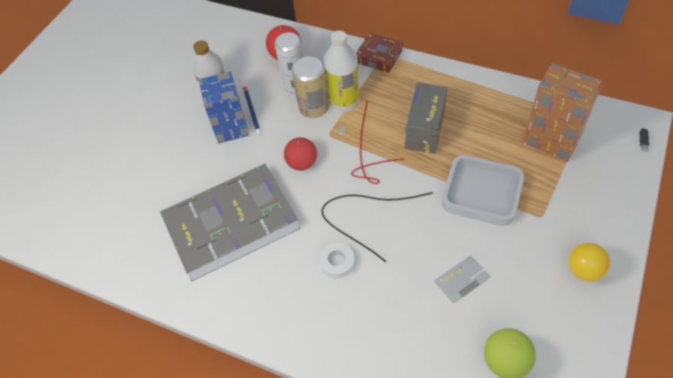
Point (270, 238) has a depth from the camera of 114.5 cm.
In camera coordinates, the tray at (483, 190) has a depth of 118.2 cm.
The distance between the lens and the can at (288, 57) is 126.7 cm.
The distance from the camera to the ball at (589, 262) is 102.1 cm.
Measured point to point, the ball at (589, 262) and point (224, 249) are 62.2 cm apart.
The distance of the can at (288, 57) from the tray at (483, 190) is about 47.3 cm.
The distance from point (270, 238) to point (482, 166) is 43.1 cm.
